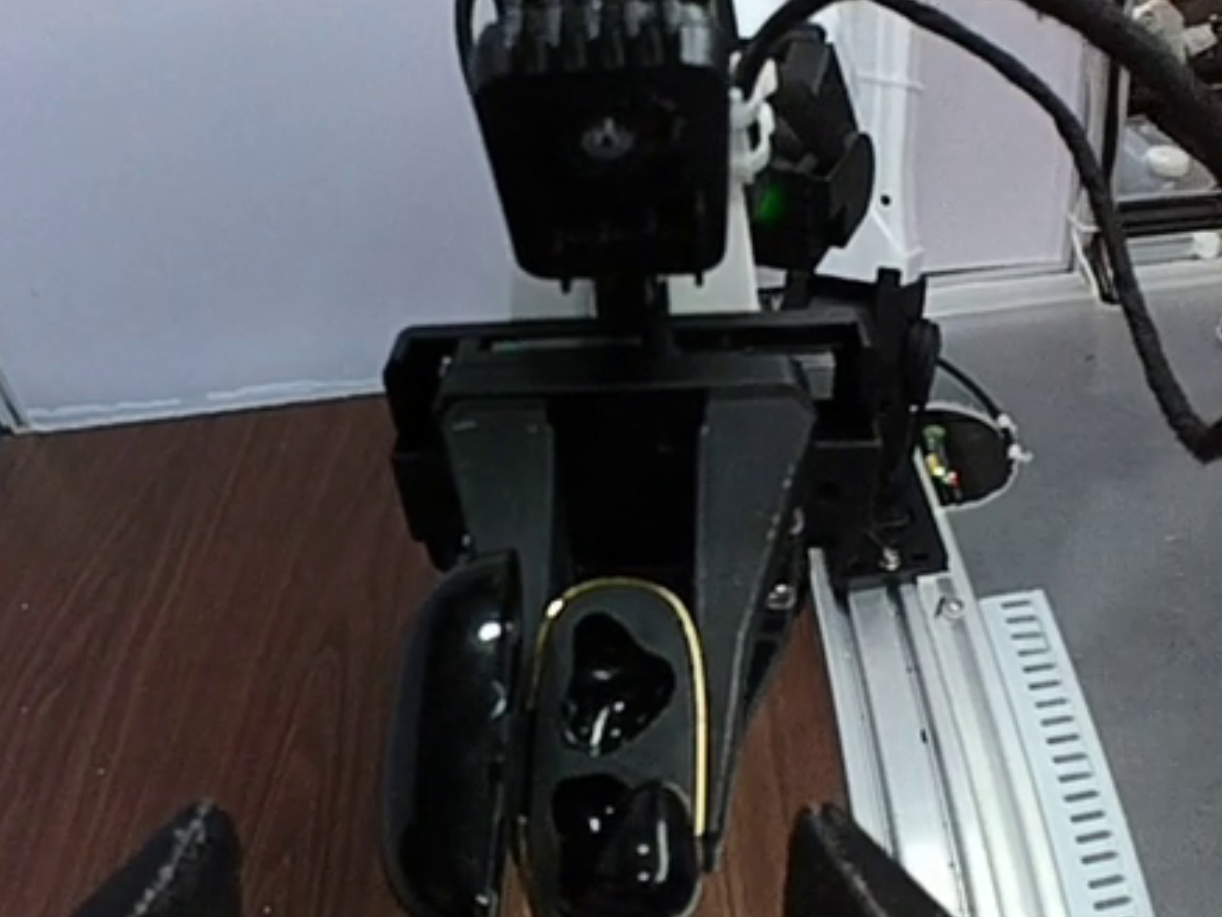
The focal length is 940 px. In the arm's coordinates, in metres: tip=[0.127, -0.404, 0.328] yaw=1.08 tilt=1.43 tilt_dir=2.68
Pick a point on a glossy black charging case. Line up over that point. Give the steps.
Glossy black charging case: at (619, 775)
Spot straight below the gripper: (538, 913)
Offset right in the picture ≈ 0.012 m
Offset up in the picture ≈ 0.016 m
Picture right, in the arm's axes = (cos(yaw), sin(yaw)) = (cos(1.08), sin(1.08)) = (0.471, 0.882)
Picture up, in the arm's axes = (-sin(yaw), cos(yaw)) = (-0.882, 0.471)
Move = offset right · picture right + offset up · picture up = 0.012 · (0.471, 0.882) + 0.016 · (-0.882, 0.471) = (-0.008, 0.018) m
Target = tip + move = (0.127, -0.404) + (-0.008, 0.018) = (0.119, -0.386) m
Distance to move = √((-0.008)² + 0.018²) = 0.01970 m
Lined up before moving (within 0.02 m)? 0.01970 < 0.02, so yes
